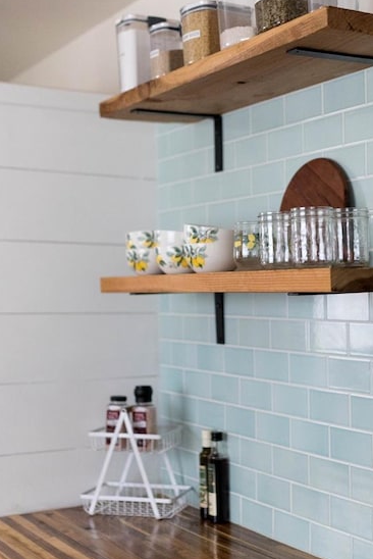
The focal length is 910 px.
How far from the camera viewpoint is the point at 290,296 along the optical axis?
2.20 metres

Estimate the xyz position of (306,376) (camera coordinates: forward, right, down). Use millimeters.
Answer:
(2155, 283, 229)

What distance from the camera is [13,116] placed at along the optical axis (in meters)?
2.66

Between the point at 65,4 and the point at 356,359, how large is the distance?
1.68 metres

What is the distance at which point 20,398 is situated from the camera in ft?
8.71

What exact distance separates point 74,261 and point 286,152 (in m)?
0.83

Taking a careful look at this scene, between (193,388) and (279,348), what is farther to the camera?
(193,388)

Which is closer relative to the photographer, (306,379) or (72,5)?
(306,379)

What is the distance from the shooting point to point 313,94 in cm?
211

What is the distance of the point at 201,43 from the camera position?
209 cm

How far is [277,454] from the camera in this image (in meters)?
2.26

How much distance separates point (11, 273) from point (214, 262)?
0.77m

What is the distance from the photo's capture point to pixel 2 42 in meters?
3.50

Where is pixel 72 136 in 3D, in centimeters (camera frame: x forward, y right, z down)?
(276, -34, -43)

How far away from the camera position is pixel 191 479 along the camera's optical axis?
267 cm

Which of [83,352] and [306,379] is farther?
[83,352]

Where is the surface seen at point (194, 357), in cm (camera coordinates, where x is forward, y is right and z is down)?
(267, 2, 23)

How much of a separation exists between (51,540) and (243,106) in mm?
1208

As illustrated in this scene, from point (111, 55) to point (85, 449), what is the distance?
4.34 ft

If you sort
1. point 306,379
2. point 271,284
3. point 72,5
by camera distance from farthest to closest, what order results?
point 72,5 → point 306,379 → point 271,284

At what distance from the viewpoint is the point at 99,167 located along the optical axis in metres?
2.80

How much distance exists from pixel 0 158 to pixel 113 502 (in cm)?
103

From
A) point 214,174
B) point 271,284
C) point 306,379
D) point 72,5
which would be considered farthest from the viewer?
point 72,5
